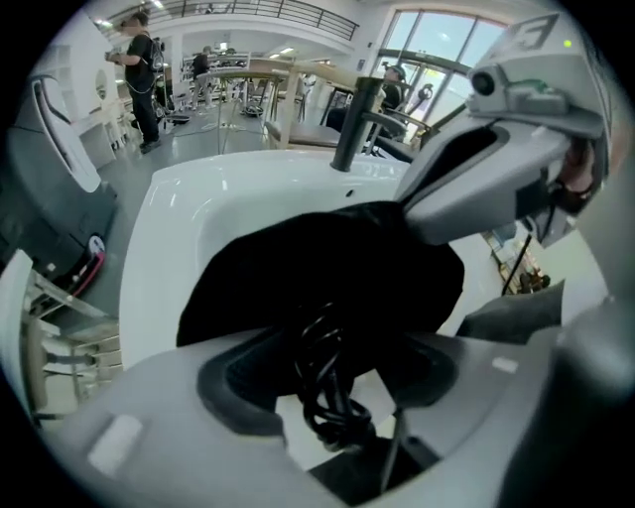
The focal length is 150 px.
<question>Depth estimate for point [249, 186], please. Use a full sentence.</question>
<answer>Point [249, 186] has a depth from the camera of 19.7 cm.</answer>
<question>Are the camera and point [245, 143] less than 56 cm apart? Return a boolean.</question>
<answer>False</answer>
<question>please estimate depth for point [245, 148]
Use a full sentence.</question>
<answer>The z-distance from the camera to point [245, 148] is 125.5 cm.</answer>
<question>what's the real distance point [385, 127] to point [397, 171]
Use a full sentence.</question>
<answer>Point [397, 171] lies at a distance from point [385, 127] of about 23.4 cm.</answer>
<question>ok so point [385, 127] and point [335, 186], which one is further away from the camera in this shot
Use a full sentence.</question>
<answer>Of the pair point [385, 127] and point [335, 186], the one farther out is point [335, 186].</answer>
<question>What's the camera depth reading for point [397, 171]? Use a full sentence.</question>
<answer>Point [397, 171] is at a depth of 38.8 cm.</answer>
<question>Work out how far point [249, 186] is from point [245, 148]. Use a full sentence.</question>
<answer>From point [249, 186] to point [245, 148] it is 159.6 cm.</answer>
<question>Is the separation between point [249, 145] and the camera under 320 cm? Return a boolean.</question>
<answer>True</answer>
